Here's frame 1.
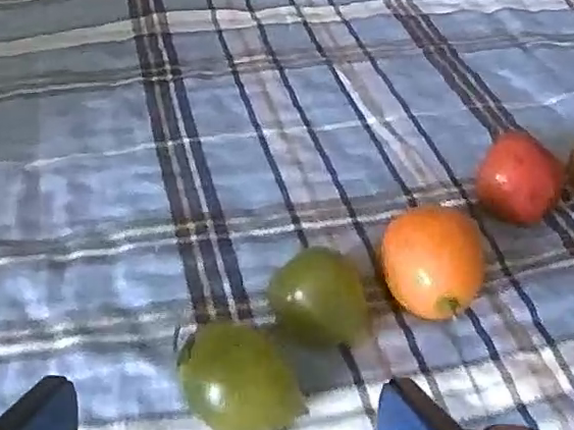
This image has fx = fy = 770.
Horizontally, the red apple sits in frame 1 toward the right.
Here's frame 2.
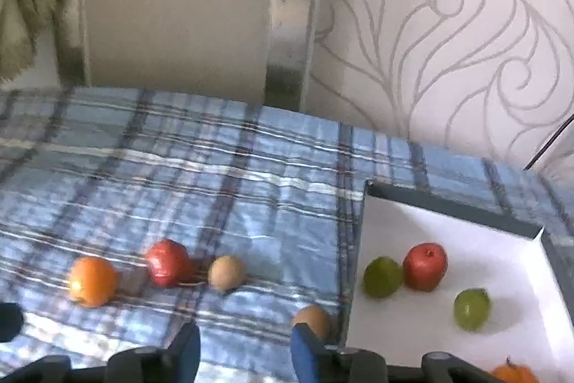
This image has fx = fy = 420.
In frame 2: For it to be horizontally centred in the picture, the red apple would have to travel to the left.
